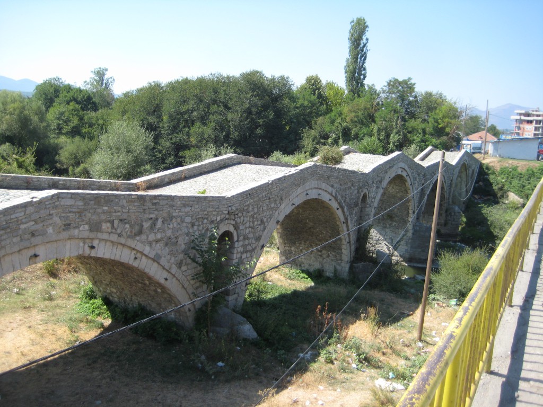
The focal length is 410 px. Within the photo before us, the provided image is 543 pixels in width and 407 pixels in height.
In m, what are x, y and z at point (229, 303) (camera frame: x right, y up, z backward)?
(-1.02, -2.46, -10.09)

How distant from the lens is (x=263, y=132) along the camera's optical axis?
2995 cm

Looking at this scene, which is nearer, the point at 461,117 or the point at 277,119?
the point at 277,119

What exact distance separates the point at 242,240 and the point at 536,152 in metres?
42.0

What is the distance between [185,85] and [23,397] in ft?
89.2

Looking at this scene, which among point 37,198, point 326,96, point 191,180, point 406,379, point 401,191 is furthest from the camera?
point 326,96

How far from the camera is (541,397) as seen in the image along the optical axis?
263cm

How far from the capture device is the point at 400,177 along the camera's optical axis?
2083 centimetres

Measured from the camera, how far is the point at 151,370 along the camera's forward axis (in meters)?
7.85

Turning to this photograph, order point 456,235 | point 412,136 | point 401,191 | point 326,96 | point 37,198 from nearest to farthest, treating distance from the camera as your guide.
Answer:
point 37,198 < point 401,191 < point 456,235 < point 412,136 < point 326,96

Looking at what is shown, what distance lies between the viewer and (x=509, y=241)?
140 inches

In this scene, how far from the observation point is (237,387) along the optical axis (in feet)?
25.8

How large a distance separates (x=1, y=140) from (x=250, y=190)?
2129 centimetres

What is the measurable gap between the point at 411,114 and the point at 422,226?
18.9 metres

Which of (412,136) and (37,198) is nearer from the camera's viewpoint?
(37,198)

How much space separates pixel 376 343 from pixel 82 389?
278 inches

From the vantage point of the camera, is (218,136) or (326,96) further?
(326,96)

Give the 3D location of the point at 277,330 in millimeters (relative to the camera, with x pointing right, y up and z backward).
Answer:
(153, -3189, -10312)

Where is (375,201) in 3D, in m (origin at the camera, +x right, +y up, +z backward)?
(4.46, 0.10, -17.56)

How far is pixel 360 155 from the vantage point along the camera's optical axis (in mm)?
21391

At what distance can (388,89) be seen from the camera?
39188 mm

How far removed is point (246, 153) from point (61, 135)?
45.1 feet

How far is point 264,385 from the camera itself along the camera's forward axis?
822cm
